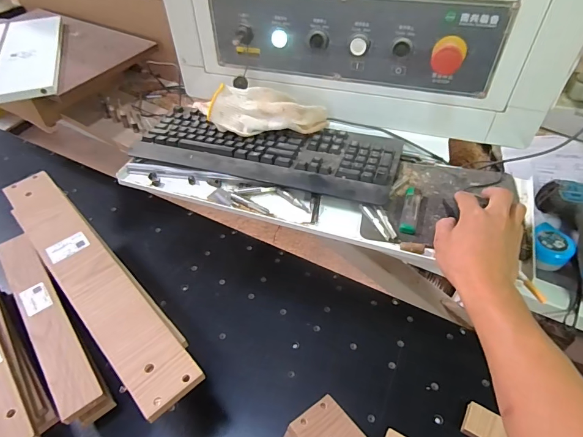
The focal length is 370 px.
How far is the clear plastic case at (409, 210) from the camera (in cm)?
53.4
